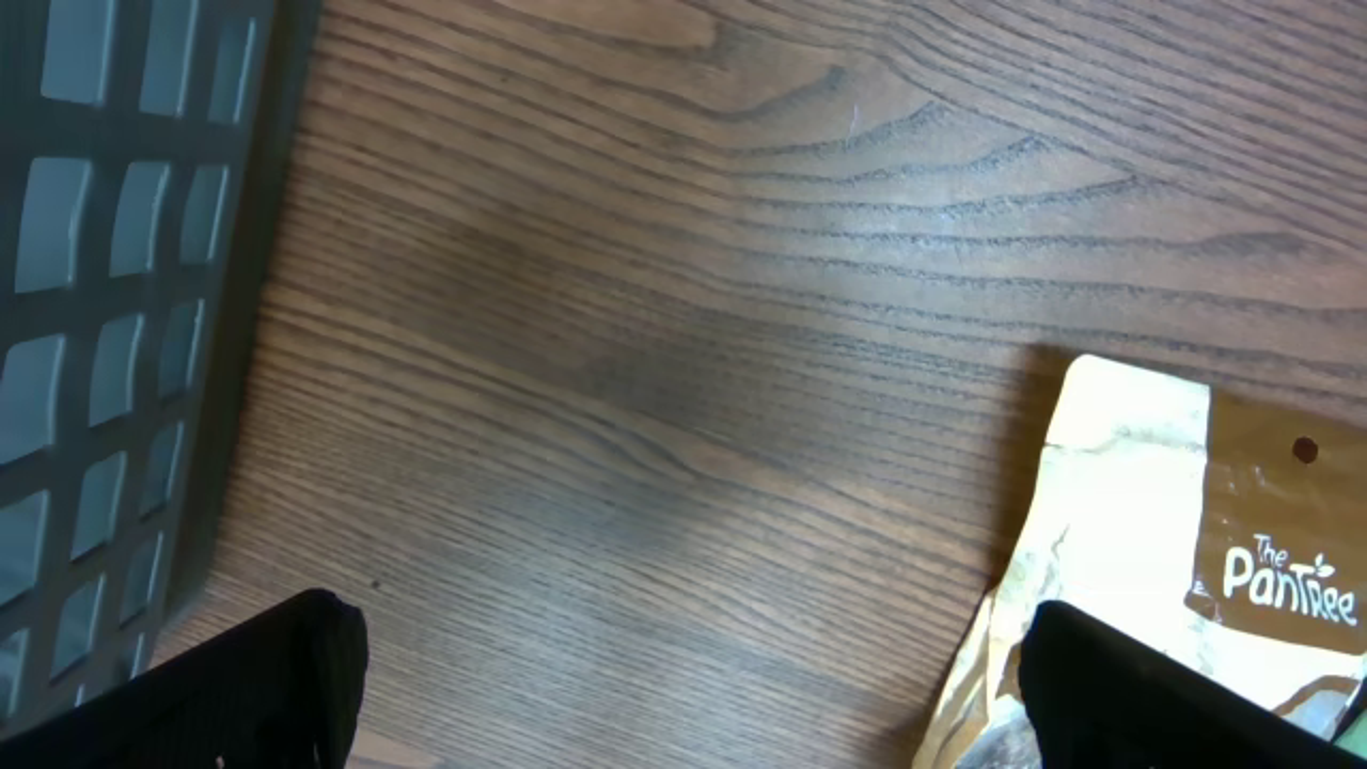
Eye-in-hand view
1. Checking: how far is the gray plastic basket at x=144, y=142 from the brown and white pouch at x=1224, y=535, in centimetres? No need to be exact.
30
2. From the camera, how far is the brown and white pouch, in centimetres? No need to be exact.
21
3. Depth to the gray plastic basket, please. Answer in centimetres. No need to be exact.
15
